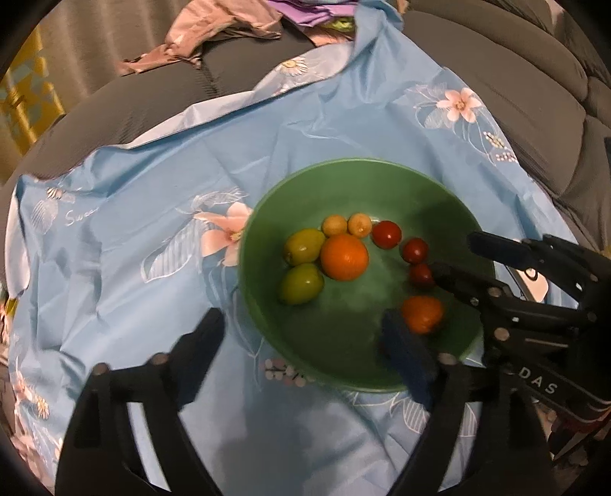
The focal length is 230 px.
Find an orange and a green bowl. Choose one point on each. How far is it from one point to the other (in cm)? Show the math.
Orange: pixel (344, 255), depth ≈ 20.5 cm
Green bowl: pixel (327, 338), depth ≈ 19.6 cm
Offset in the image plane ≈ 7.4 cm
Depth offset = 20.5 - 19.6 = 0.9 cm
Distance = √(offset in the image plane² + depth offset²) = √(7.4² + 0.9²) = 7.5 cm
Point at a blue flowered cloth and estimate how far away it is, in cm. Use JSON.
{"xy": [113, 272], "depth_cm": 23.2}
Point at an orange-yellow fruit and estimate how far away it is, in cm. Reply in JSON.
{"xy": [359, 223], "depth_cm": 24.5}
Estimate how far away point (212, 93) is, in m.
0.395
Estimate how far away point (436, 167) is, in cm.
31.0
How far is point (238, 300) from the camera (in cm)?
19.1
